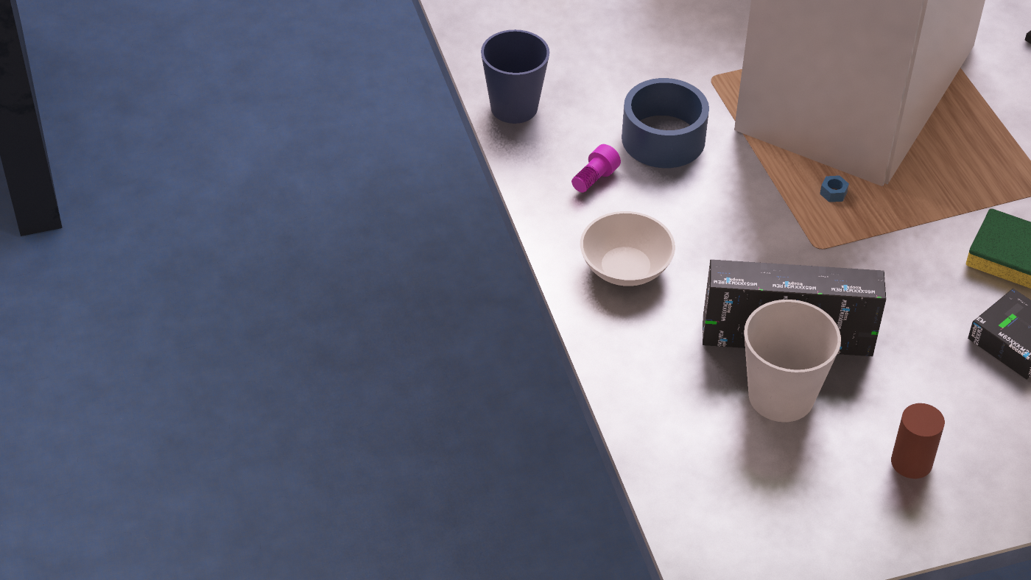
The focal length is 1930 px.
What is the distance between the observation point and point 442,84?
128.61 inches

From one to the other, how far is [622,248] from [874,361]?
11.12 inches

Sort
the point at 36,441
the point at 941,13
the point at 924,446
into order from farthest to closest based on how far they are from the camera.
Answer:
the point at 36,441, the point at 941,13, the point at 924,446

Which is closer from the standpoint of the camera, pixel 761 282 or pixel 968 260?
pixel 761 282

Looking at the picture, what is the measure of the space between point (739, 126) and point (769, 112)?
0.05 meters

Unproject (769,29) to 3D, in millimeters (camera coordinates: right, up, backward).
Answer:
(263, 269, -1993)

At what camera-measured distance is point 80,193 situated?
3.08m

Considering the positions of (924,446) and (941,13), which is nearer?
(924,446)

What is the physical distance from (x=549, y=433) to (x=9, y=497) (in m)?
0.76

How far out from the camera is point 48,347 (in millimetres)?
2861

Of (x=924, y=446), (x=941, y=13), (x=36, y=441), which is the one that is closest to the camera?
(x=924, y=446)

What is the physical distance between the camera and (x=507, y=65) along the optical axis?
2.12 m

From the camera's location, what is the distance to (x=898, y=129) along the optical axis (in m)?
2.00

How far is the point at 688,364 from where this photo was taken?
188.8 cm

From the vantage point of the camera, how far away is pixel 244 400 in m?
2.80

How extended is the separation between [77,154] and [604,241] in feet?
4.66

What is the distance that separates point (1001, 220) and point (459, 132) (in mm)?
1348

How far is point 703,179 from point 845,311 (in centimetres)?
27.6

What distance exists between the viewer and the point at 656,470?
180.0cm

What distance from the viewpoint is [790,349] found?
1859 millimetres

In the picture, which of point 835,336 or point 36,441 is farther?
point 36,441

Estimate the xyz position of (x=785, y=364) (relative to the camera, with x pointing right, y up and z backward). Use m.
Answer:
(0.262, -0.072, -1.872)

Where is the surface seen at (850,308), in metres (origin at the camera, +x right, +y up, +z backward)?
(0.320, -0.017, -1.848)
